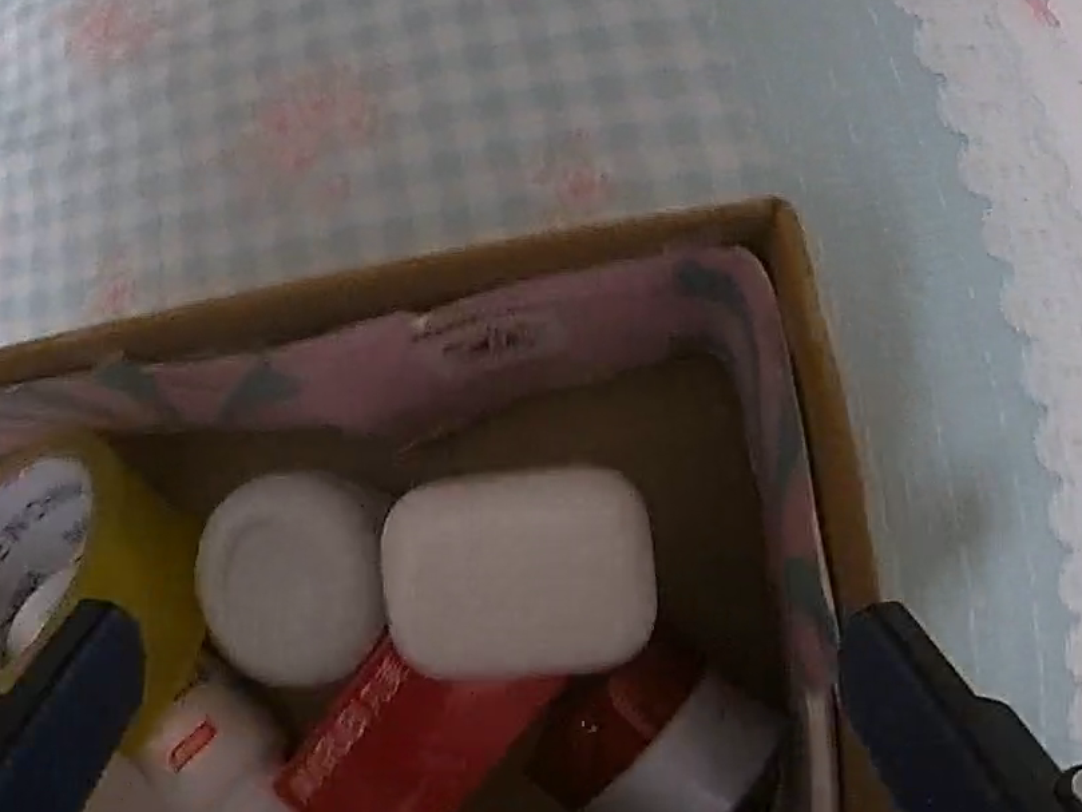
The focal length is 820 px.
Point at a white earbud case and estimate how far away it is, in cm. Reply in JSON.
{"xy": [519, 562], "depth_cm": 16.6}
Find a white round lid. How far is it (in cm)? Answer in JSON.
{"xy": [289, 594], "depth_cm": 19.1}
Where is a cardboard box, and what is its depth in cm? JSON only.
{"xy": [819, 401], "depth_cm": 12.1}
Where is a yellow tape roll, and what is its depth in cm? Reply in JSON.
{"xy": [31, 562], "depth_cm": 21.6}
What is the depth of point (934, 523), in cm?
19.7
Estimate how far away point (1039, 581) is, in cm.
18.6
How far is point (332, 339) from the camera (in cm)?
15.0
